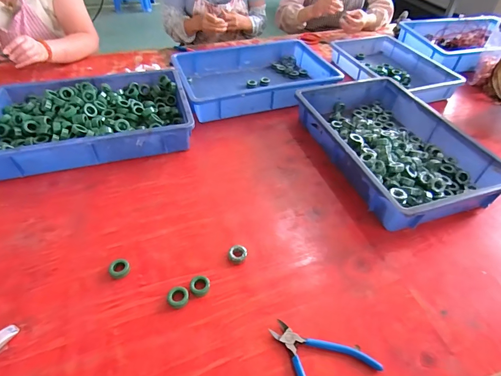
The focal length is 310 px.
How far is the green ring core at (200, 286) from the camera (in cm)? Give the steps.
Opposite edges: (199, 275), (199, 296)
True span ~ 3.4 cm
Span in pixels = 296 - 275 = 21 px
Distance = focal length * true span / span in pixels = 310 * 3.4 / 21 = 50.2 cm
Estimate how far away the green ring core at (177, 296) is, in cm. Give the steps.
Opposite edges: (177, 286), (177, 309)
True span ~ 3.5 cm
Span in pixels = 309 - 286 = 23 px
Distance = focal length * true span / span in pixels = 310 * 3.5 / 23 = 47.2 cm
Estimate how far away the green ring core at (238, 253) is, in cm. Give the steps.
Opposite edges: (227, 254), (247, 254)
True span ~ 3.4 cm
Span in pixels = 247 - 227 = 20 px
Distance = focal length * true span / span in pixels = 310 * 3.4 / 20 = 52.7 cm
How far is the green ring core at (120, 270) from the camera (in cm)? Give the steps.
Opposite edges: (108, 268), (130, 268)
True span ~ 3.6 cm
Span in pixels = 130 - 108 = 22 px
Distance = focal length * true span / span in pixels = 310 * 3.6 / 22 = 50.7 cm
